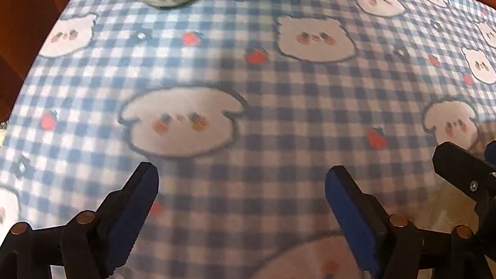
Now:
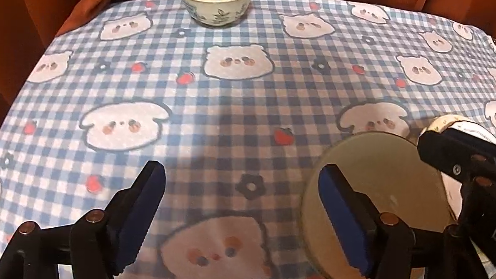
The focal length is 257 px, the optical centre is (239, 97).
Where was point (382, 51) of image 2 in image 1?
[449, 40]
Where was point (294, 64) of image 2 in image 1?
[375, 47]
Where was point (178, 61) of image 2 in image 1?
[243, 32]
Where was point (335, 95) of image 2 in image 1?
[418, 90]
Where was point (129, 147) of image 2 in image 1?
[195, 152]
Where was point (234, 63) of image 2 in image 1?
[313, 40]
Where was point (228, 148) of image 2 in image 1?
[321, 153]
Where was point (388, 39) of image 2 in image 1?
[452, 27]
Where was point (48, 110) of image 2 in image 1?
[72, 96]
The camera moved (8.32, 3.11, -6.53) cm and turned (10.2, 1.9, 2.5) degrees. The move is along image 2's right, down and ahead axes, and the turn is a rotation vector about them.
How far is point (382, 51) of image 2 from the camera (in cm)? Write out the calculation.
Match in image 1: (449, 40)
Lens distortion: too large to triangulate
Depth by eye ≈ 41.1 cm
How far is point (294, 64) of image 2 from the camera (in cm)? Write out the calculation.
Match in image 1: (375, 47)
Lens distortion: too large to triangulate
Depth by eye ≈ 37.3 cm
